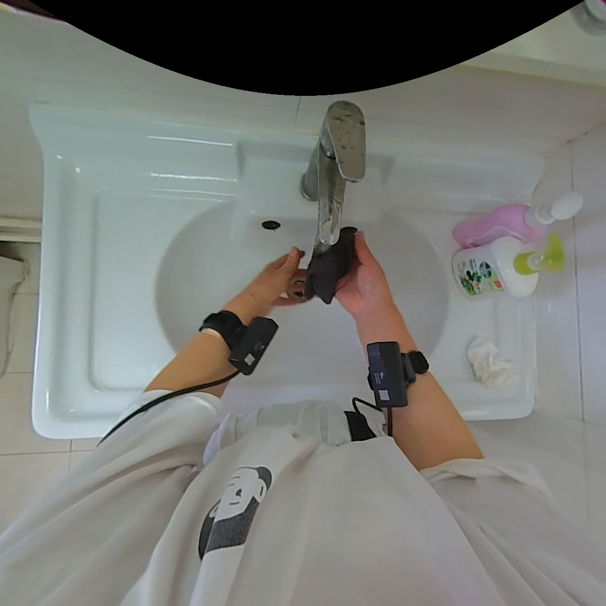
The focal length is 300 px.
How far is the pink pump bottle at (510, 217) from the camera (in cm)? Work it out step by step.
Opposite edges: (452, 233), (580, 209)
Real span ≈ 19.7 cm
Span in pixels = √((580 - 452)² + (233 - 209)²) = 130 px
Distance = focal length · real span / span in pixels = 300 · 19.7 / 130 = 45.5 cm
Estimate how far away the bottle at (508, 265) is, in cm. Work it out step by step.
Opposite edges: (451, 267), (565, 261)
Real span ≈ 17.5 cm
Span in pixels = √((565 - 451)² + (267 - 261)²) = 114 px
Distance = focal length · real span / span in pixels = 300 · 17.5 / 114 = 46.1 cm
